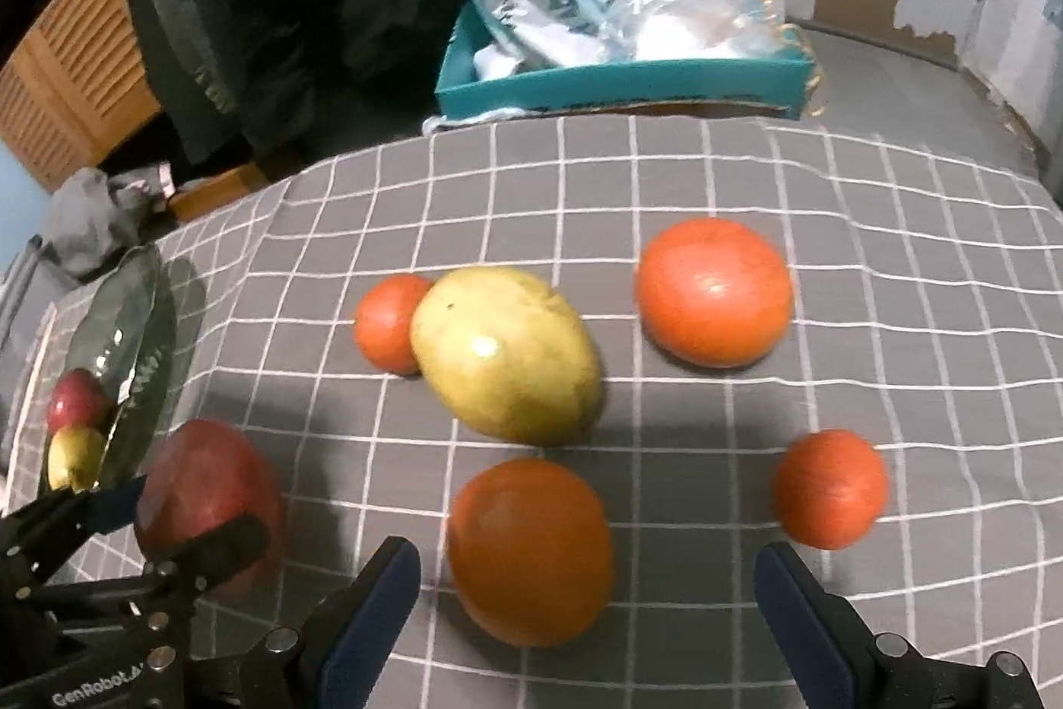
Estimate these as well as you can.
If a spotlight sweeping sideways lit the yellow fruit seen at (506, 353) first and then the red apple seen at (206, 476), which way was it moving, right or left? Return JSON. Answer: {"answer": "left"}
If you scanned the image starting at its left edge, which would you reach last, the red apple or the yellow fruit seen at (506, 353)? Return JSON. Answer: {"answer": "the yellow fruit"}
